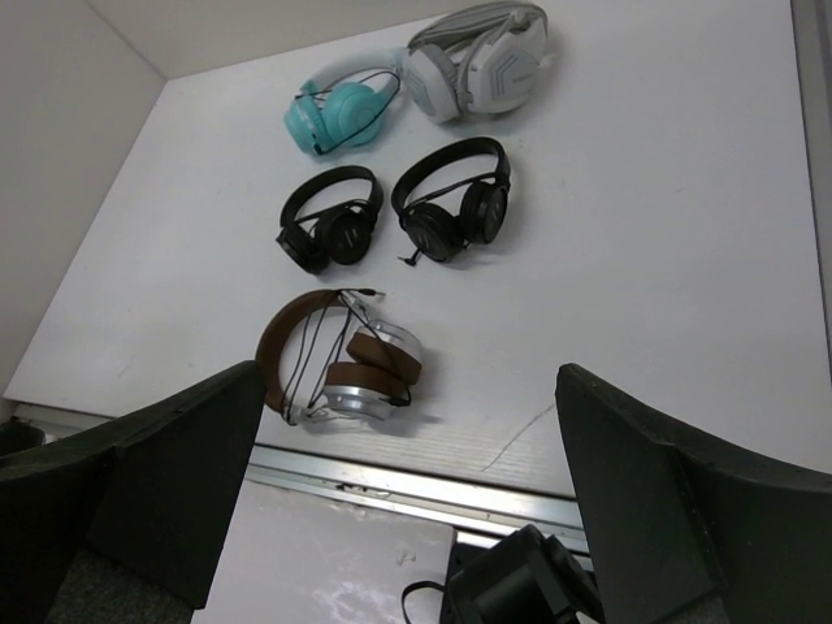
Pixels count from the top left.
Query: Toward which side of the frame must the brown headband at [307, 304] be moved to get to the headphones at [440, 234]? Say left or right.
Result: right
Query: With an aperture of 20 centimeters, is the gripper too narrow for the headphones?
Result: No.
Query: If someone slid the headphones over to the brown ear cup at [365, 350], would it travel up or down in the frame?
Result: down
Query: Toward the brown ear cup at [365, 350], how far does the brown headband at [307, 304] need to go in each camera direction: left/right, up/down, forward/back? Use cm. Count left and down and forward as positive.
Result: -8.5, 4.6, -11.3
